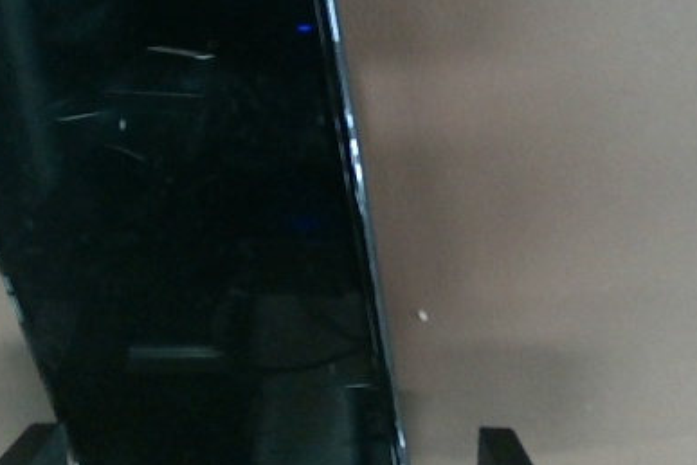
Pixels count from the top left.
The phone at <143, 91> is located 9 centimetres from the end effector's fingertips.
